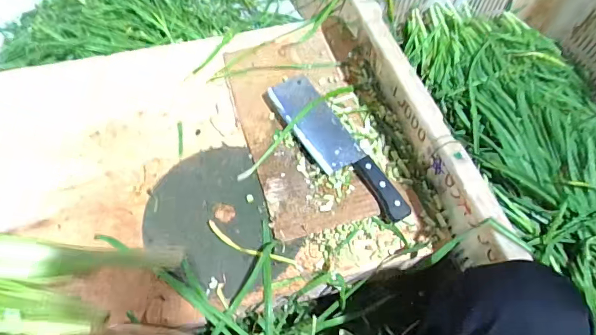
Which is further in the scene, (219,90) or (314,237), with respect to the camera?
(219,90)

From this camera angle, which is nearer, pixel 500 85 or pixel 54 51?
pixel 500 85

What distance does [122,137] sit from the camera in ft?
1.921

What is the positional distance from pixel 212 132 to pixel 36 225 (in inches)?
10.00

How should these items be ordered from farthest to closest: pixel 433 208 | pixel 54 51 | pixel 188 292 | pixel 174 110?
1. pixel 54 51
2. pixel 174 110
3. pixel 433 208
4. pixel 188 292

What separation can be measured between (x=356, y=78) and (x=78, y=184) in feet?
1.432

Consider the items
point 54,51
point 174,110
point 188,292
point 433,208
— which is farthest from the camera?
point 54,51

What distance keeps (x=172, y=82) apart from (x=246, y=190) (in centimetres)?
23.0

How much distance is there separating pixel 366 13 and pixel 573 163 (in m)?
0.367

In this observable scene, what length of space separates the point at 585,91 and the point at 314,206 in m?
0.565

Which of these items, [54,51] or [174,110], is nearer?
[174,110]

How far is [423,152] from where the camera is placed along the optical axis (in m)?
0.554

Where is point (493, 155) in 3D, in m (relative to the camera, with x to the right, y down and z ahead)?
(0.275, -0.017, 0.566)

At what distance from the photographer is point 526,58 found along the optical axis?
0.687m

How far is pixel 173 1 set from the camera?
0.869 meters

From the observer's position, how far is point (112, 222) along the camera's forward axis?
524mm

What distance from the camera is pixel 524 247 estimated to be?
0.417 meters

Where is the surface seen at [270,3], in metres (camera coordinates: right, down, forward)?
(-0.073, -0.440, 1.078)

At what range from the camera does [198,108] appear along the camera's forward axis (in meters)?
0.615

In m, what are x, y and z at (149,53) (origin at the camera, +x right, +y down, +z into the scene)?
(-0.247, -0.189, 0.667)

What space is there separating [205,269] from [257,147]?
18.4 cm

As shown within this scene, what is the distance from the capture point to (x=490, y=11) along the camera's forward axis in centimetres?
78.0

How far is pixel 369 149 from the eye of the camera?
0.580 m
